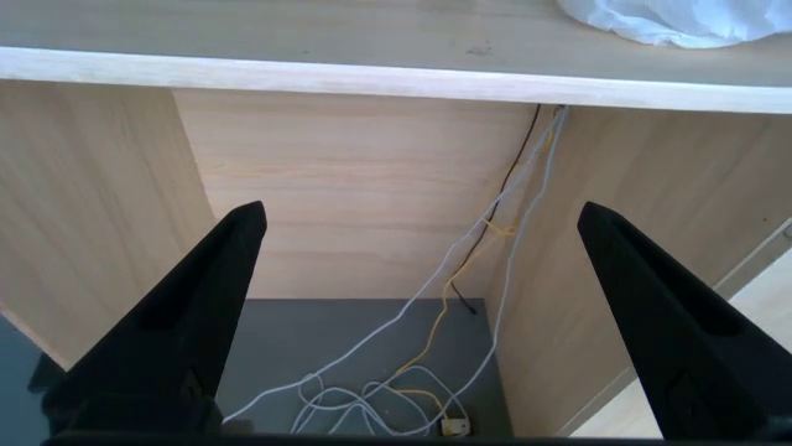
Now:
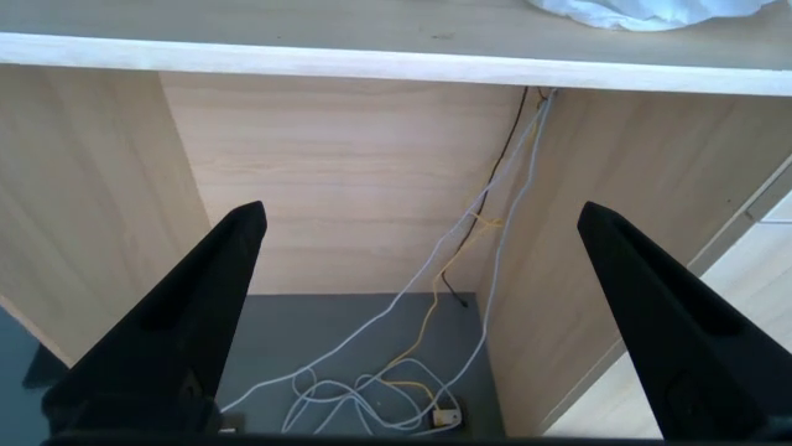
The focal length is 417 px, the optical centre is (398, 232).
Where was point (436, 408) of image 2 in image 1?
[444, 417]
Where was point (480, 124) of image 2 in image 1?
[495, 131]
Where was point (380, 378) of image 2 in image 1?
[388, 386]
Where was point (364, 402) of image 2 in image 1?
[371, 410]
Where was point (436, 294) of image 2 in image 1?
[445, 300]
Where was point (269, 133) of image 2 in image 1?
[279, 138]
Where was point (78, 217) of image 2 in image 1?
[88, 227]
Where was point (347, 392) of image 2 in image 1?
[354, 399]
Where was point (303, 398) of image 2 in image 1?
[310, 405]
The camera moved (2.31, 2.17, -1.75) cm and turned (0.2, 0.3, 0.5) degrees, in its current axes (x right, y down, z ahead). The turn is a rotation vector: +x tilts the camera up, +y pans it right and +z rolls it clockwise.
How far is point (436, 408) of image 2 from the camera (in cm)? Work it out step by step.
Same point in image 1: (444, 417)
Lens distortion: small
With the camera's turn undone = (444, 417) rotated by (-0.2, -0.3, -0.5) degrees = (443, 418)
Parallax in y = 418 - 408 = 10 px
Pixels from centre = 418 - 232 = 186 px
Depth = (focal length · move down - pixels from centre · move ahead) / parallax = (417 · 2.17 - 186 · (-1.75)) / 10 = (904.89 - (-325.5)) / 10 = 1230.39 / 10 = 123.0 cm
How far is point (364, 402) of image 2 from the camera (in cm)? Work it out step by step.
Same point in image 1: (371, 410)
Lens distortion: small
With the camera's turn undone = (371, 410) rotated by (-0.2, -0.3, -0.5) degrees = (370, 412)
Parallax in y = 412 - 402 = 10 px
Pixels from centre = 412 - 232 = 180 px
Depth = (focal length · move down - pixels from centre · move ahead) / parallax = (417 · 2.17 - 180 · (-1.75)) / 10 = (904.89 - (-315)) / 10 = 1219.89 / 10 = 122.0 cm
